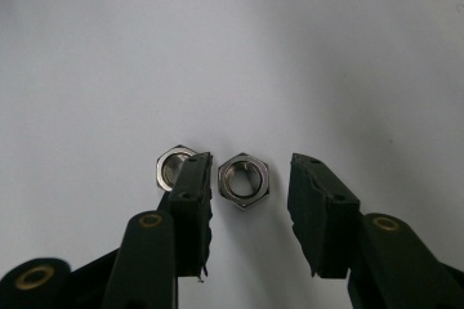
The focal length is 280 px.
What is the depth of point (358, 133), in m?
0.12
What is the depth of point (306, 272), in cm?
11.3
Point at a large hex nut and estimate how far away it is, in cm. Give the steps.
Location: (244, 164)
Edge pixels: (222, 194), (267, 165)
Size in the image = sqrt((267 - 222)^2 + (194 - 165)^2) = 54 px
Actual size ≈ 2.0 cm
Depth = focal length * actual size / size in the image = 280 * 2.0 / 54 = 10.4 cm
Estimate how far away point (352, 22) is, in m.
0.14
